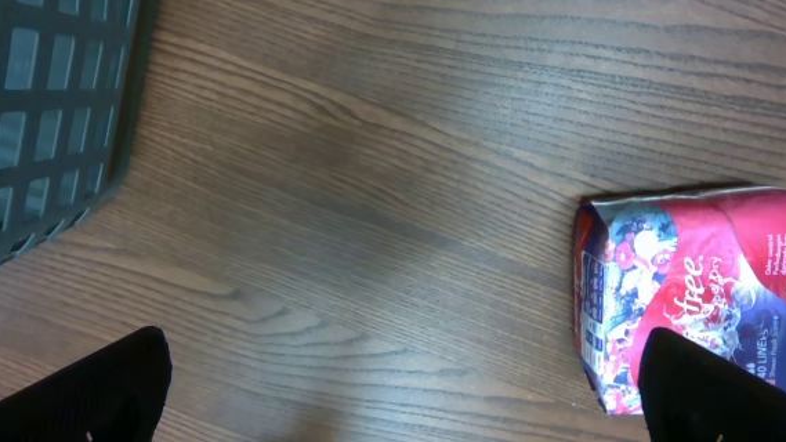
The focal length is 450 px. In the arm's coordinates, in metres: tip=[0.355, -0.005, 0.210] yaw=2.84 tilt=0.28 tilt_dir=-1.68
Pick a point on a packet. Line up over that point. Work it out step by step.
Packet: at (696, 263)
Where the gripper would land: (413, 187)
Error right in the picture ≈ 0.159 m
Error up in the picture ≈ -0.030 m
Picture right, in the arm's axes = (cos(yaw), sin(yaw)) = (cos(2.84), sin(2.84)) = (-0.955, 0.297)
Picture up, in the arm's axes = (-sin(yaw), cos(yaw)) = (-0.297, -0.955)
Move = error right × picture right + error up × picture up = 0.159 × (-0.955, 0.297) + (-0.030) × (-0.297, -0.955) = (-0.143, 0.076) m
Target = tip + move = (0.355, -0.005) + (-0.143, 0.076) = (0.212, 0.071) m
Distance to move = √((-0.143)² + 0.076²) = 0.162 m
Lined up before the move (within 0.02 m)? 0.162 ≥ 0.02, so no
